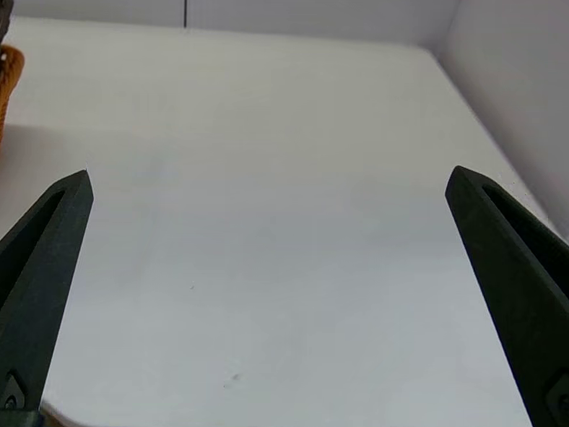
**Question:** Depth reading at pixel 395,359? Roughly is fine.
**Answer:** 34 cm

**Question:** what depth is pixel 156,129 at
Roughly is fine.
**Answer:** 52 cm

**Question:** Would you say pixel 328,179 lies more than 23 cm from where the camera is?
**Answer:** yes

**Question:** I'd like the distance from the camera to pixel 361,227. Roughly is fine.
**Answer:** 44 cm

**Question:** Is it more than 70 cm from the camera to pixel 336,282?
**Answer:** no

